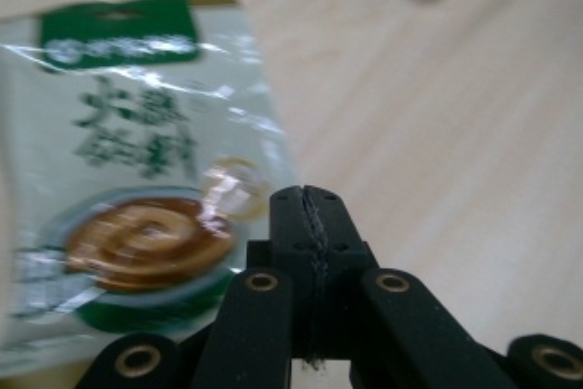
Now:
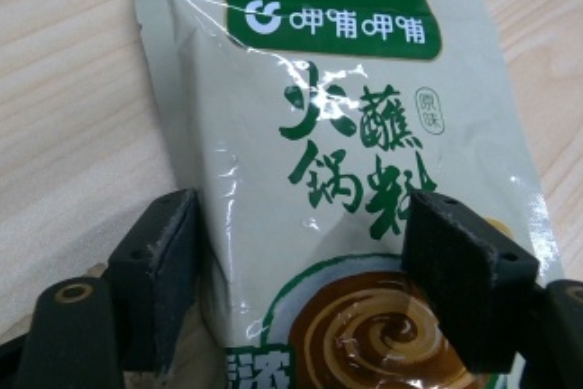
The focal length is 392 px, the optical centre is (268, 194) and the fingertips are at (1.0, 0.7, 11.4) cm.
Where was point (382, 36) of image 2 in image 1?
[158, 50]
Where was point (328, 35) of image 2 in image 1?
[115, 56]
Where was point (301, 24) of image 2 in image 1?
[94, 52]
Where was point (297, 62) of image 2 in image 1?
[90, 76]
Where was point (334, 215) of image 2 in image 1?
[113, 169]
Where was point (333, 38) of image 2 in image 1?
[119, 57]
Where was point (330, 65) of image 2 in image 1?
[116, 75]
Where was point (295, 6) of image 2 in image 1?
[90, 41]
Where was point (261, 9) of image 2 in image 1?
[63, 47]
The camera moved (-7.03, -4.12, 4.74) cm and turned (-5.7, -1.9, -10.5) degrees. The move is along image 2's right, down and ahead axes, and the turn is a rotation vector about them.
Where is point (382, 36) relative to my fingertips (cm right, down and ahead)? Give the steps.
Match in image 1: (158, 50)
Lens distortion: small
Without the rotation = (158, 50) rotated by (5.7, 1.9, 10.5) degrees = (200, -12)
Shift in x = 200 − 382 = -182 px
Pixels from centre = 200 − 268 = -68 px
Depth = (focal length × move right − pixels from centre × move ahead) / shift = (392 × (-7.03) − (-68) × 4.74) / (-182) = (-2755.76 − (-322.32)) / (-182) = -2433.44 / (-182) = 13.4 cm
Right of the camera = (x − centre x) × depth / focal length = (382 − 268) × 13.4 / 392 = 3.9 cm
Down from the camera = (y − centre y) × depth / focal length = (36 − 194) × 13.4 / 392 = -5.4 cm
From the fingertips = (right, down, depth) − fingertips = (3.9, -5.4, 13.4) − (1.0, 0.7, 11.4) = (2.9, -6.1, 2.0) cm
If I closed now, would that point be between the fingertips? no
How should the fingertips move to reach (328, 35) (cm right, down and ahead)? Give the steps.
Match in image 1: (115, 56)
Lens distortion: small
Without the rotation = (115, 56) rotated by (5.7, 1.9, 10.5) degrees = (155, -13)
Shift in x = 155 − 328 = -173 px
Pixels from centre = 155 − 268 = -113 px
Depth = (focal length × move right − pixels from centre × move ahead) / shift = (392 × (-7.03) − (-113) × 4.74) / (-173) = (-2755.76 − (-535.62)) / (-173) = -2220.14 / (-173) = 12.8 cm
Right of the camera = (x − centre x) × depth / focal length = (328 − 268) × 12.8 / 392 = 2.0 cm
Down from the camera = (y − centre y) × depth / focal length = (35 − 194) × 12.8 / 392 = -5.2 cm
From the fingertips = (right, down, depth) − fingertips = (2.0, -5.2, 12.8) − (1.0, 0.7, 11.4) = (1.0, -5.9, 1.4) cm
If I closed now, would that point be between the fingertips? no
